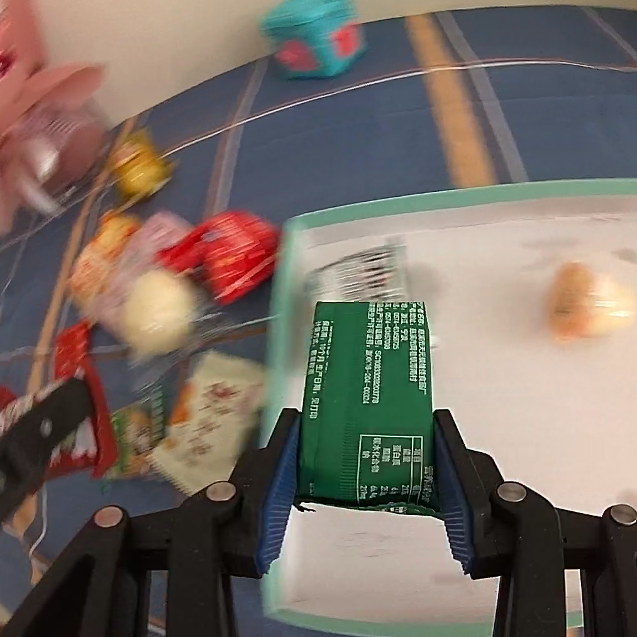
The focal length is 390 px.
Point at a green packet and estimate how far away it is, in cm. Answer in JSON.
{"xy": [366, 451], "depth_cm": 10.6}
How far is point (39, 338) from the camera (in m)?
0.32
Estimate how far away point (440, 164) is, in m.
0.26
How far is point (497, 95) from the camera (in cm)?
27.5
